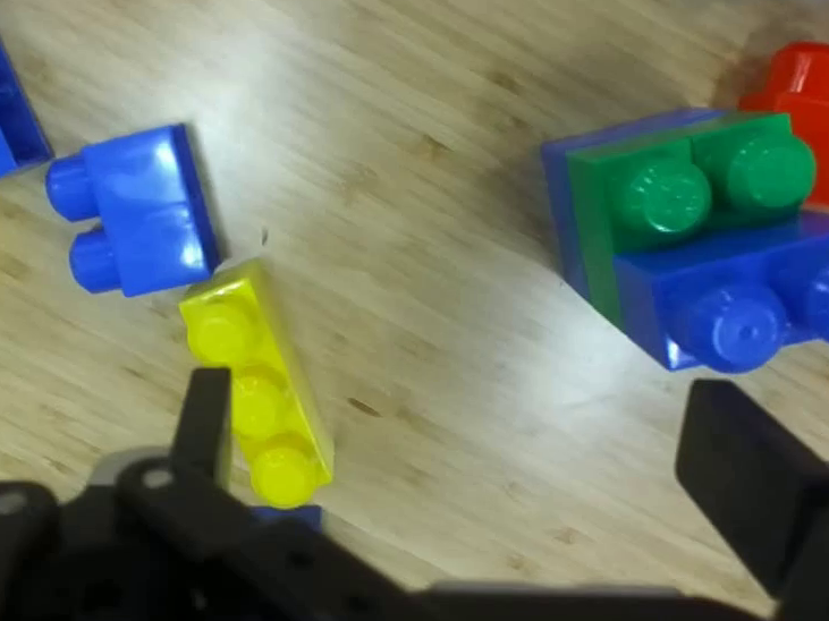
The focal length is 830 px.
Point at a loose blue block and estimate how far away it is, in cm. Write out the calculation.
Position in the image: (144, 206)
Edges: (114, 139), (157, 291)
Apparent span = √((157 − 114)² + (291 − 139)²) = 158 px
Real span ≈ 6.4 cm
Distance = focal length × real span ÷ apparent span = 830 × 6.4 ÷ 158 = 33.6 cm
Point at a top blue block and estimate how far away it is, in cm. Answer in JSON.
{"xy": [755, 280], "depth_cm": 24.4}
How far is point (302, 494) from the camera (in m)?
0.337
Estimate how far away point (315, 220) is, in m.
0.366
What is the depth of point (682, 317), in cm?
24.3
